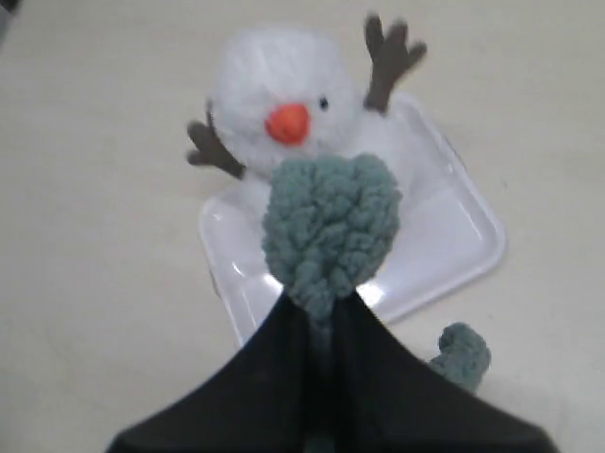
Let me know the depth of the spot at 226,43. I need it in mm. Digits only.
603
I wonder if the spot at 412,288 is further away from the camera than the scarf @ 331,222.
Yes
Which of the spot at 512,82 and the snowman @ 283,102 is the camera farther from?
spot at 512,82
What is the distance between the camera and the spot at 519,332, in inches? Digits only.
15.8
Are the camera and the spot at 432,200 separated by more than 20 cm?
Yes
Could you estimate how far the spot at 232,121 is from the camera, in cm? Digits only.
34.0
